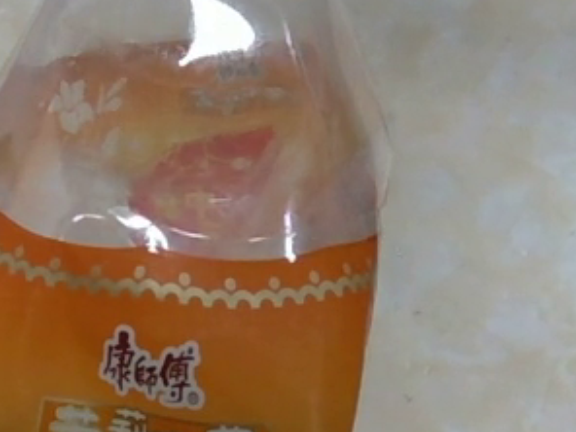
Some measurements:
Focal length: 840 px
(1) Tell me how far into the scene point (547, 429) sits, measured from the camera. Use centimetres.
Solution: 29.3 cm
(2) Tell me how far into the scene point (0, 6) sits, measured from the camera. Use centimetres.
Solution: 38.9 cm
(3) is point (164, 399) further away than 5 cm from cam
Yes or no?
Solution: Yes
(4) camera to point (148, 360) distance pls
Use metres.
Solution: 0.077 m
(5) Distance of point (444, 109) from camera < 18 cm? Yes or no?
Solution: No
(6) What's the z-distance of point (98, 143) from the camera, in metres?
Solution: 0.083 m
